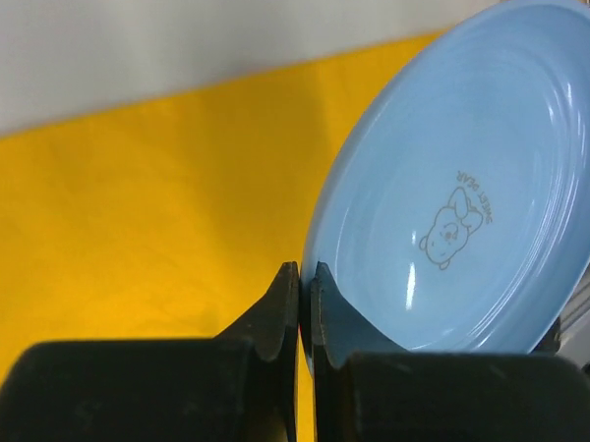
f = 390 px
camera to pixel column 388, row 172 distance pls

Pixel column 388, row 172 sits about 15 centimeters away.

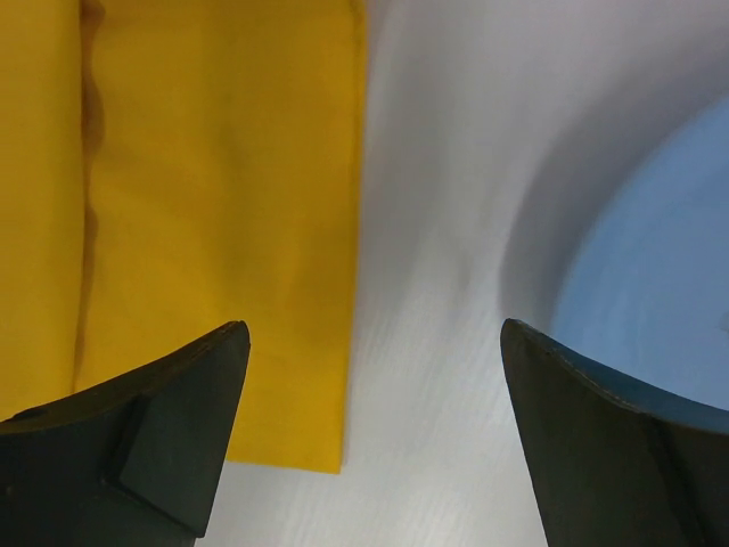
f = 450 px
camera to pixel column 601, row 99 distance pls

Pixel column 601, row 99 sits about 14 centimeters away.

